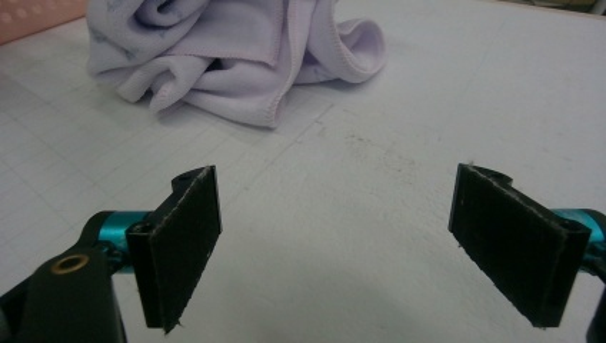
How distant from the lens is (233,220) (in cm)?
16.4

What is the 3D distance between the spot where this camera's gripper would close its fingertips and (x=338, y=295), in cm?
5.3

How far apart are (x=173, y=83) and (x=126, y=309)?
149mm

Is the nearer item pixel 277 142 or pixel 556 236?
pixel 556 236

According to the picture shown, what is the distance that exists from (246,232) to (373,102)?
13.7cm

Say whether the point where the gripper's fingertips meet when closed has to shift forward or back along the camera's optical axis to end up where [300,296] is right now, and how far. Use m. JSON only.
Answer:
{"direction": "forward", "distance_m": 0.023}

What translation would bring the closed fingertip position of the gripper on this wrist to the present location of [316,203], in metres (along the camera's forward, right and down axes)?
(0.057, -0.001, 0.011)

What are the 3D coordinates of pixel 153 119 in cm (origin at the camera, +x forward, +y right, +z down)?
(22.9, -11.0, -3.8)

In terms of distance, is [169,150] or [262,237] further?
[169,150]

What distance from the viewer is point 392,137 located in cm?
20.3

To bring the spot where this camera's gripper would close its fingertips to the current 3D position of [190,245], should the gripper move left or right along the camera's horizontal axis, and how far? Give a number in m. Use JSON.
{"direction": "left", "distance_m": 0.038}

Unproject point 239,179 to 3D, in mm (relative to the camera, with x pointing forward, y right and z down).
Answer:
(185, -37, 5)

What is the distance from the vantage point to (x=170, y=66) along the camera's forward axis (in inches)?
8.43

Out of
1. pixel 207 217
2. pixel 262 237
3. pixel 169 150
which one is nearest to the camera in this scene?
pixel 207 217

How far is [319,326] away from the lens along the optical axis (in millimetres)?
127

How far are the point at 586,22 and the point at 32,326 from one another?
1.478 ft

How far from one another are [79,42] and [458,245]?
1.325ft

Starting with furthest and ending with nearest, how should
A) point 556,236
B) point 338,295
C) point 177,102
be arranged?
point 177,102 → point 338,295 → point 556,236

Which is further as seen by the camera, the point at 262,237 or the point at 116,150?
the point at 116,150

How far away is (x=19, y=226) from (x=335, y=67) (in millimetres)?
215

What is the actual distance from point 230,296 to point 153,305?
7.6 centimetres

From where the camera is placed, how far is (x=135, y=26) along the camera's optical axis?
0.20 m

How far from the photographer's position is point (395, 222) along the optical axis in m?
0.16

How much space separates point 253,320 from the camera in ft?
0.42

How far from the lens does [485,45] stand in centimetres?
28.5

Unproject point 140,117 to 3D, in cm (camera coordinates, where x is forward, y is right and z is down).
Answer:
(23.2, -12.1, -4.0)

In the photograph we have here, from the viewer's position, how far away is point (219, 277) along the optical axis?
0.469ft
